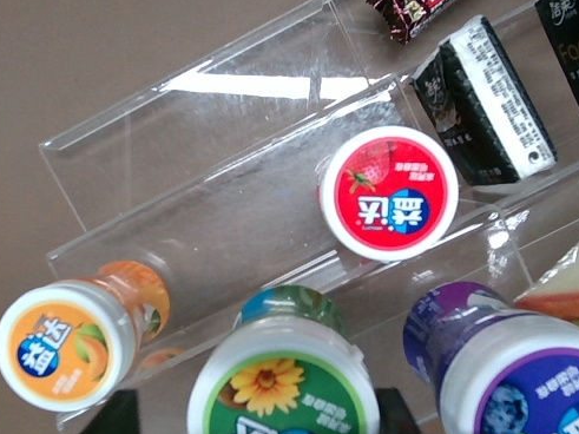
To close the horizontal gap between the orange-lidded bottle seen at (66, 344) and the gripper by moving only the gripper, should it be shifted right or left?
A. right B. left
B.
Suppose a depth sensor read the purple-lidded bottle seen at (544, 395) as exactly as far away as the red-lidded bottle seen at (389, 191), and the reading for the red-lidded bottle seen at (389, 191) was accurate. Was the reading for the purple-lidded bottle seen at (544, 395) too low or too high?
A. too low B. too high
B.
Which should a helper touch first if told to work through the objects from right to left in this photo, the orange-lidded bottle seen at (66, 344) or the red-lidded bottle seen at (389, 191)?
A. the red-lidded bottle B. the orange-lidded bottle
A.
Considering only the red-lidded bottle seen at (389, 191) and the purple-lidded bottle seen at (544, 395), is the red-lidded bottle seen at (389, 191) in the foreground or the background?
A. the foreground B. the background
B.
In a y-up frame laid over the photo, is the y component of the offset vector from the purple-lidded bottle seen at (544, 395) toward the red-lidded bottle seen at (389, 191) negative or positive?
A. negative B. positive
B.
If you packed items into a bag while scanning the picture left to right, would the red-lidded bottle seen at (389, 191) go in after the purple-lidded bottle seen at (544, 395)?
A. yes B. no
B.
